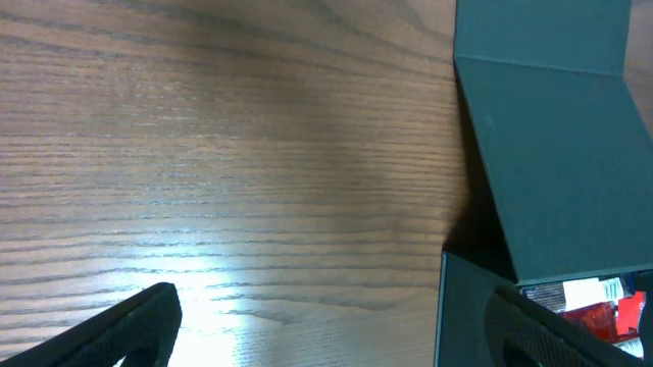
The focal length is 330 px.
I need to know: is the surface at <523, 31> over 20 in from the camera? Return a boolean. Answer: False
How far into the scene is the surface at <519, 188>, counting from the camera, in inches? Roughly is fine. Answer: 9 in.
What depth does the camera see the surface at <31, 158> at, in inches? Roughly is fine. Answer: 8 in.
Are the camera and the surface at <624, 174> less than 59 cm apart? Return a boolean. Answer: True
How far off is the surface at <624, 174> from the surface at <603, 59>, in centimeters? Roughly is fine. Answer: 12 cm.
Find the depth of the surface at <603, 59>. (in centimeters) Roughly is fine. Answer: 32 cm.
